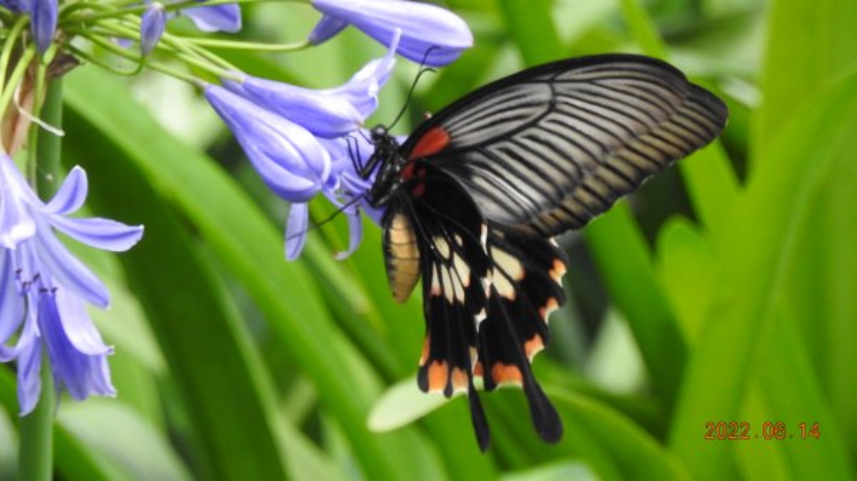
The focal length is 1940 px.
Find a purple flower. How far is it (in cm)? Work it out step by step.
Pixel: (323, 102)
Edges: (229, 89), (380, 89)
Apparent span = 380 - 229 = 151 px
Physical span ~ 3.1 cm
Distance = focal length * physical span / apparent span = 1940 * 3.1 / 151 = 39.8 cm
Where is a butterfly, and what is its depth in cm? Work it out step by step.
Pixel: (517, 206)
Edges: (417, 383), (629, 54)
Apparent span = sqrt((629 - 417)**2 + (383 - 54)**2) = 391 px
Physical span ~ 9.4 cm
Distance = focal length * physical span / apparent span = 1940 * 9.4 / 391 = 46.6 cm
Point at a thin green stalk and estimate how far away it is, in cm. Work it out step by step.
Pixel: (246, 44)
Edges: (177, 37), (306, 47)
Apparent span = sqrt((306 - 177)**2 + (47 - 37)**2) = 129 px
Physical span ~ 2.7 cm
Distance = focal length * physical span / apparent span = 1940 * 2.7 / 129 = 40.6 cm
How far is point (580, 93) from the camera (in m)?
0.46
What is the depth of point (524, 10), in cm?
62.9
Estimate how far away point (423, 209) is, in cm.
49.8
